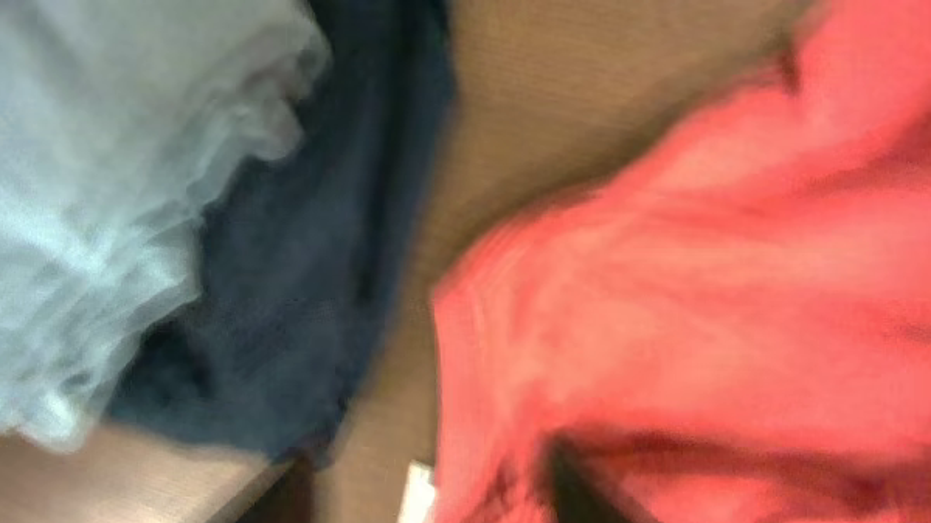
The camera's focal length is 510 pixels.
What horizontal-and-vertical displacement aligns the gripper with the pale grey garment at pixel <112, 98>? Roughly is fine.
Left 10 centimeters; up 6 centimeters.
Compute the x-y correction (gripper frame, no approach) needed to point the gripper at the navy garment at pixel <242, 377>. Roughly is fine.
Left 7 centimeters; down 5 centimeters.
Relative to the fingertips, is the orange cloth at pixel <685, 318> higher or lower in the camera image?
Higher.
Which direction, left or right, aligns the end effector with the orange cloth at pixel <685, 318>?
Right.
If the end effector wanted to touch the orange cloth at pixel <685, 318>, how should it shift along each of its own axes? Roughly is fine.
Right 11 centimeters; down 4 centimeters; forward 11 centimeters.
